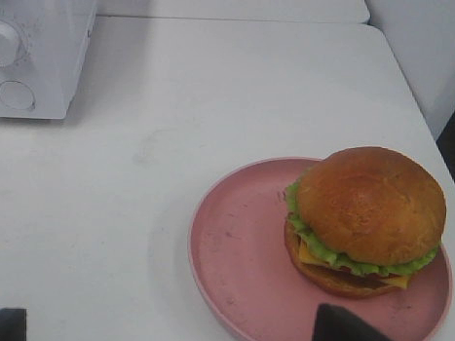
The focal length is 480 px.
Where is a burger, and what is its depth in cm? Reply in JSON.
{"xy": [365, 223], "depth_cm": 33.3}
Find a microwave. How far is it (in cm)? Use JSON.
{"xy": [12, 54], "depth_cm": 44.0}
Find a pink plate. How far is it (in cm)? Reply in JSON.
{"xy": [252, 287], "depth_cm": 40.3}
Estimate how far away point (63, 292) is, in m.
0.405
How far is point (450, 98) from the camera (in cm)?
53.8
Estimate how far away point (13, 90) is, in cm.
48.9
